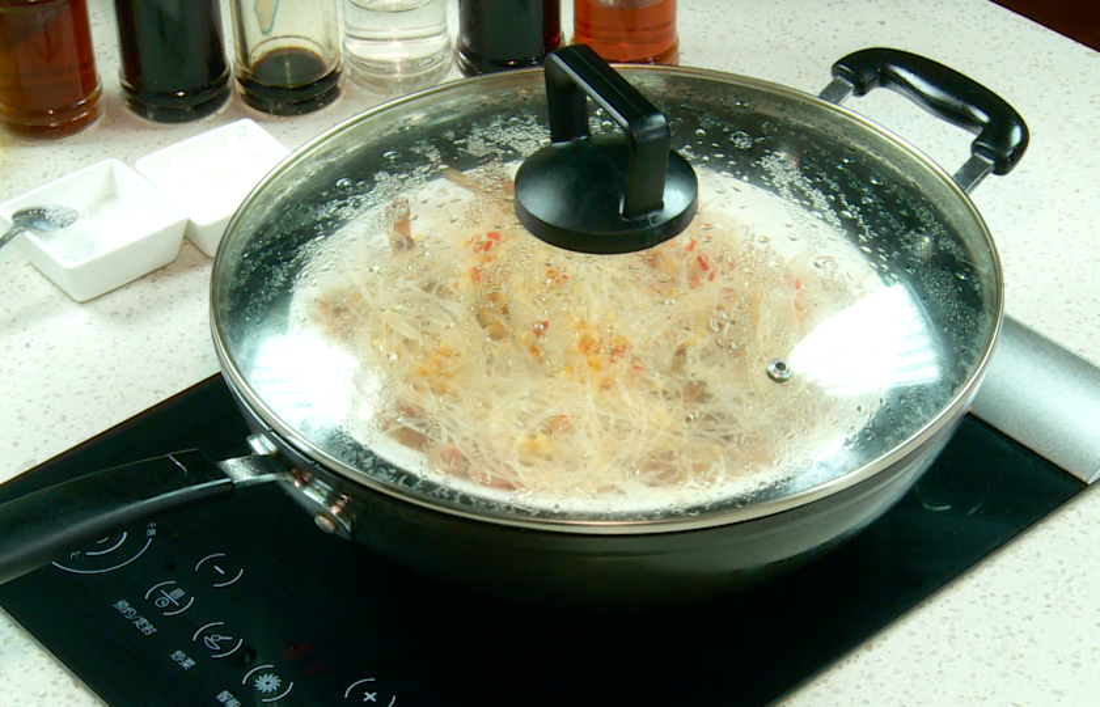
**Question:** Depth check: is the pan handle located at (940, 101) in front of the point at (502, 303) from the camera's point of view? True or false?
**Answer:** false

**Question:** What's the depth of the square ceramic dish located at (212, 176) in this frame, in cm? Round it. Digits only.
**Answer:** 91

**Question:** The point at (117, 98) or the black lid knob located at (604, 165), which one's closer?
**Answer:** black lid knob located at (604, 165)

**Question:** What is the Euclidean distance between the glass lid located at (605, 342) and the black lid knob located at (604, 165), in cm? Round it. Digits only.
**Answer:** 7

